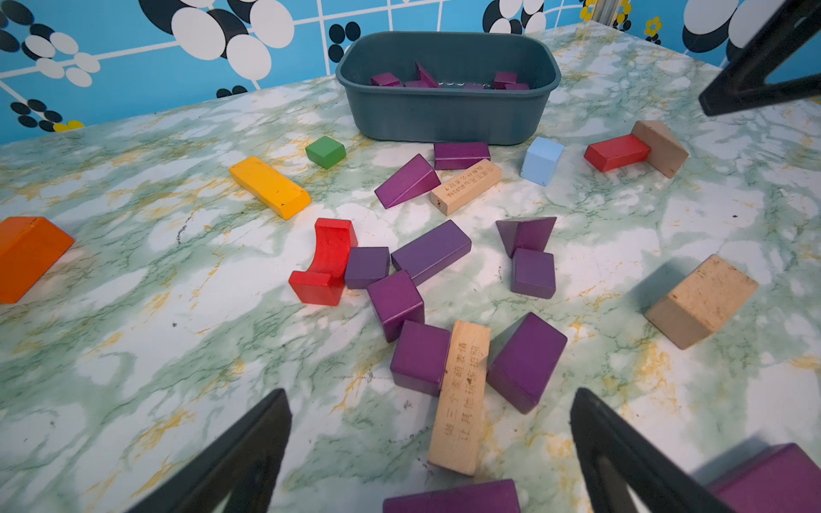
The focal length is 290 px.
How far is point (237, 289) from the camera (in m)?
0.225
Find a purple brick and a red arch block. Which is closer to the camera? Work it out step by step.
Purple brick: pixel (520, 371), depth: about 16.7 cm
Red arch block: pixel (317, 285), depth: about 19.5 cm
Comparison: 16.7 < 19.5
Closer to the camera: purple brick
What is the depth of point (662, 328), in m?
0.201
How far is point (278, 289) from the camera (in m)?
0.225
